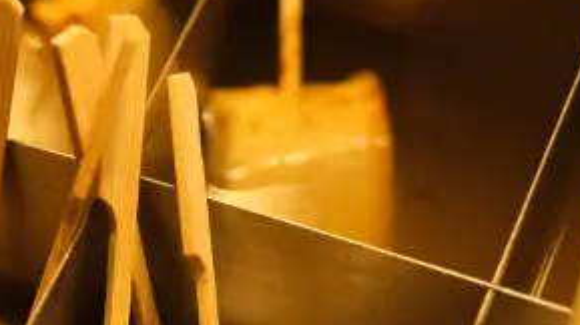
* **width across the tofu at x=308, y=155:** 53 millimetres
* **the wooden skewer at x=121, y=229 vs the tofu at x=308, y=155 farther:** the tofu
